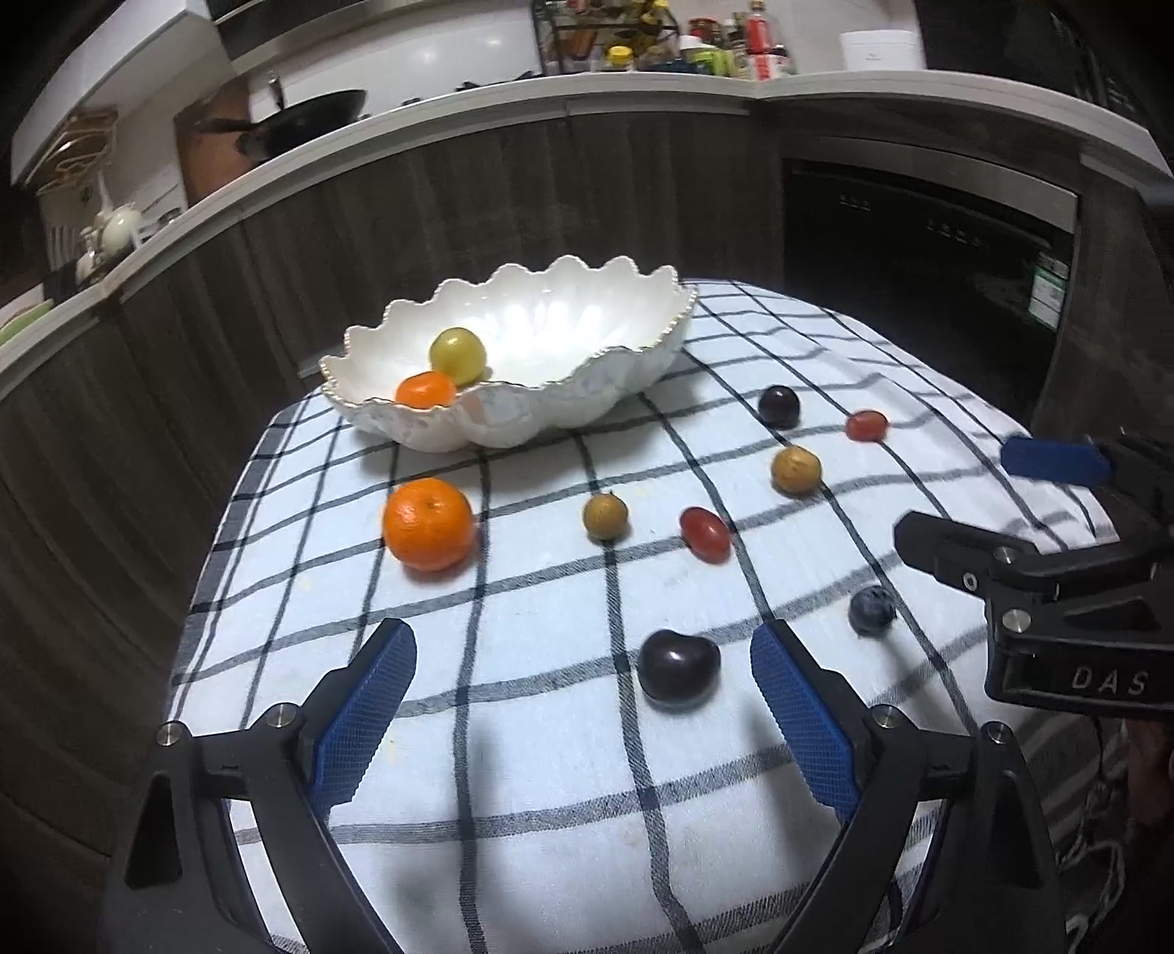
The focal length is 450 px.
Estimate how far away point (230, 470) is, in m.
0.789
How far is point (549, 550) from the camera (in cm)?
21.6
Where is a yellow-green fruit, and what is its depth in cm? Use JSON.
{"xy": [458, 352], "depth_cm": 32.7}
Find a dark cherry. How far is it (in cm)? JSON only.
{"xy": [679, 667], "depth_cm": 13.7}
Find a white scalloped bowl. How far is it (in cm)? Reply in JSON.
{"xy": [572, 336], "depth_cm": 39.8}
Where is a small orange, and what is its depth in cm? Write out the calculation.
Position in the image: (430, 531)
Endpoints: (419, 479), (435, 570)
Apparent size = √((435 - 419)² + (570 - 479)²) = 92 px
Physical size ≈ 4.4 cm
Distance = focal length × physical size / apparent size = 450 × 4.4 / 92 = 21.5 cm
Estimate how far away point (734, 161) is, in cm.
64.1
